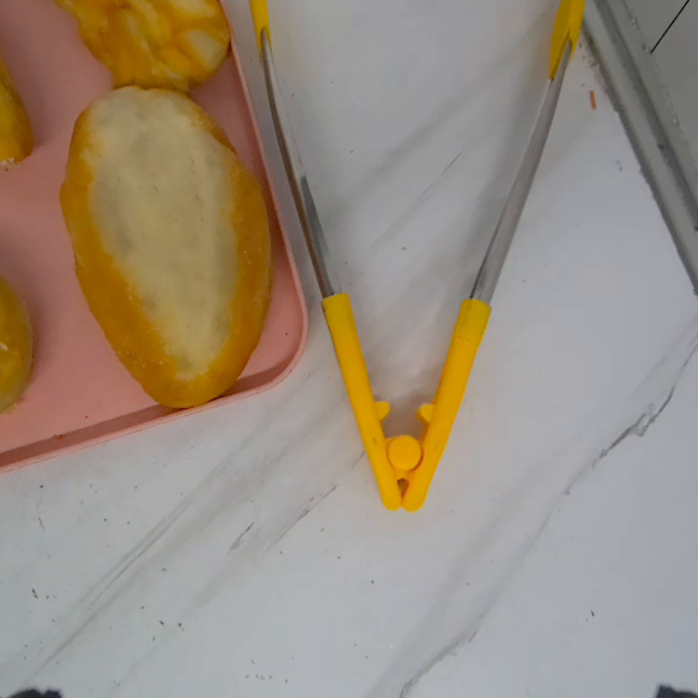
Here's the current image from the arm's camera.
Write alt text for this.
Yellow-handled tongs lying next to a pink tray of buns on a marbled white surface.
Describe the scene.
A pink tray holding golden-yellow buns sits at the left on a white surface with grey marble veins. Beside it lies a pair of open tongs with yellow plastic ends and metal arms. A few small crumbs or specks are scattered on the surface.
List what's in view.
A pink tray, several bread-like buns, and a pair of yellow and metal tongs on a white marbled surface.
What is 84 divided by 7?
It's 12.
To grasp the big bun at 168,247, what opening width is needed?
8.7 cm
